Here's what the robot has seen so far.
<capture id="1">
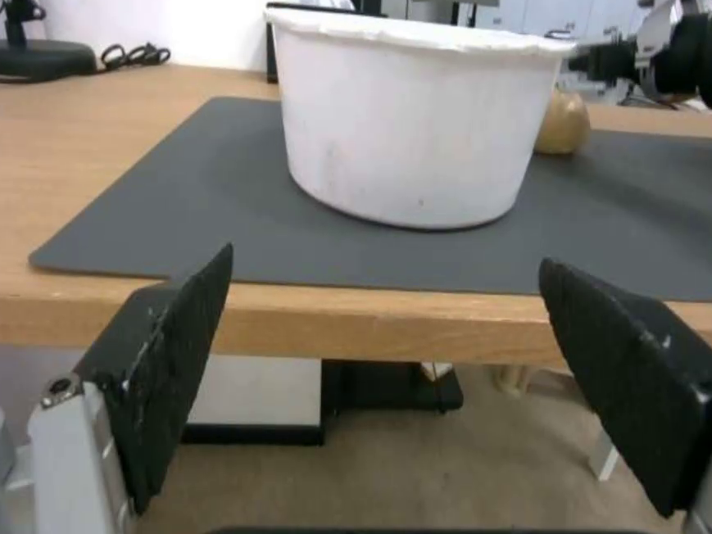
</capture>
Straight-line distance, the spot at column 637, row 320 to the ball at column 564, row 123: 419 mm.
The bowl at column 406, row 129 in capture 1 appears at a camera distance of 251 mm.
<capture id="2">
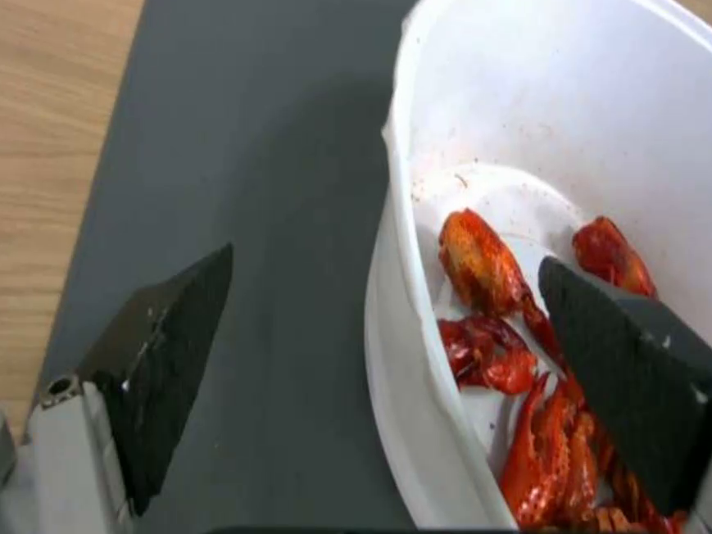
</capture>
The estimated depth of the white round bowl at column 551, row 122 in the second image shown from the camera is 225 mm.
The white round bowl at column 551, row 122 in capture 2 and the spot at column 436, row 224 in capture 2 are 82 mm apart.
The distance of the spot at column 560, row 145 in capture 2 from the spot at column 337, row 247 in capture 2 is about 137 mm.
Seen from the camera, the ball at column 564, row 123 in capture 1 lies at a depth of 449 mm.
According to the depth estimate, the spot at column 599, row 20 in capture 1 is 2725 mm from the camera.
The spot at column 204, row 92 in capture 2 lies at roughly 229 mm from the camera.
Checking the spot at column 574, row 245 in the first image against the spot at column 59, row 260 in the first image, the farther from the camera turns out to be the spot at column 574, row 245 in the first image.
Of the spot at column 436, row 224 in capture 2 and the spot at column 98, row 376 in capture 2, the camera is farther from the spot at column 436, row 224 in capture 2.
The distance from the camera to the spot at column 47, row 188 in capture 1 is 297 mm.
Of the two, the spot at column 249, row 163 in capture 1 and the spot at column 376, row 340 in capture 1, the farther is the spot at column 249, row 163 in capture 1.
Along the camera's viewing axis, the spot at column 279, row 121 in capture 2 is 237 mm out.
